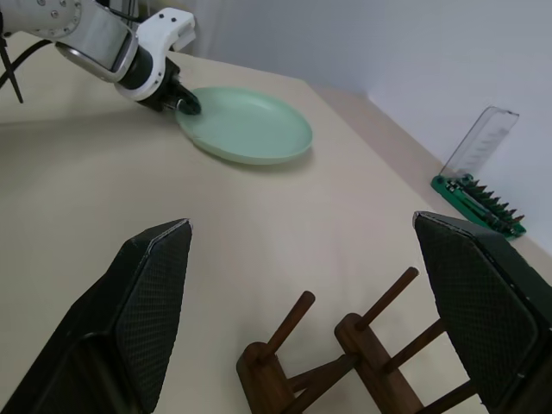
When the surface at (397, 388) and the surface at (470, 187) are compared by camera distance, the farther is the surface at (470, 187).
When the surface at (435, 201) and the surface at (468, 322) are compared by camera distance, the farther is the surface at (435, 201).
When the surface at (427, 258) and the surface at (126, 384) are compared by camera distance, the farther is the surface at (427, 258).
